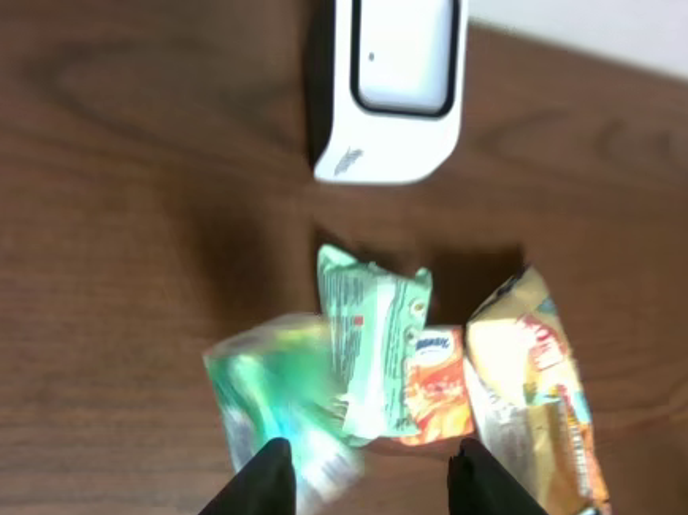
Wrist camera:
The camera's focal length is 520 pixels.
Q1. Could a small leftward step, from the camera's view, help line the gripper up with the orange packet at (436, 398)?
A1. no

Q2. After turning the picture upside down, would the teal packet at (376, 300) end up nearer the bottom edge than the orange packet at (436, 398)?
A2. yes

